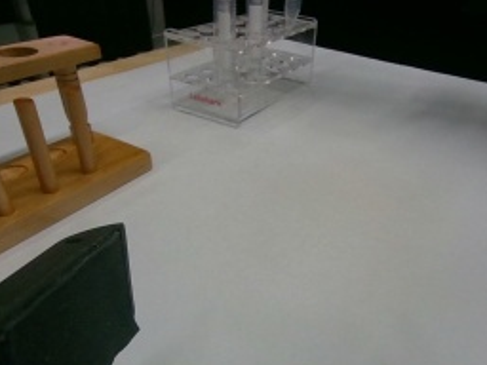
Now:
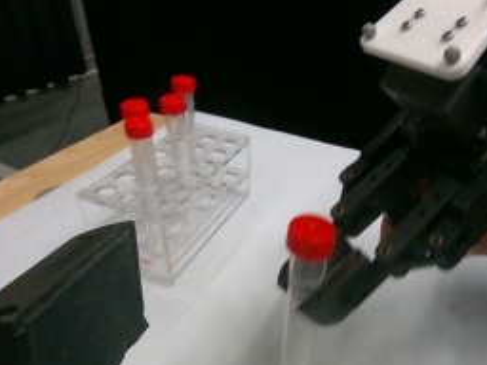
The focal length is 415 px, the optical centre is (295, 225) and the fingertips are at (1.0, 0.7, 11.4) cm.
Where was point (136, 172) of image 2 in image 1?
[215, 19]
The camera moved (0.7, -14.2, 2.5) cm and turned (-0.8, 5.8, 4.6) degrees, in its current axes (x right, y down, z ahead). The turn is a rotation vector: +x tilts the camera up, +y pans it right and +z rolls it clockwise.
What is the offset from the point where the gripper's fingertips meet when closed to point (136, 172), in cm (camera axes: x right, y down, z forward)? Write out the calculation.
Match in image 1: (215, 19)
Lens distortion: small
Corrected for the turn = (215, 19) rotated by (0.8, -5.8, -4.6) degrees = (152, 15)
Parallax in y = 15 - 172 = -157 px
Pixels from centre = 15 - 225 = -210 px
Depth = (focal length * move down - pixels from centre * move ahead) / parallax = (415 * (-14.2) - (-210) * 2.5) / (-157) = (-5893 - (-525)) / (-157) = -5368 / (-157) = 34.2 cm
Right of the camera = (x - centre x) * depth / focal length = (136 - 295) * 34.2 / 415 = -13.1 cm
Down from the camera = (y - centre y) * depth / focal length = (172 - 225) * 34.2 / 415 = -4.4 cm
From the fingertips = (right, down, depth) - fingertips = (-13.1, -4.4, 34.2) - (1.0, 0.7, 11.4) = (-14.1, -5.1, 22.8) cm
Between the fingers? no
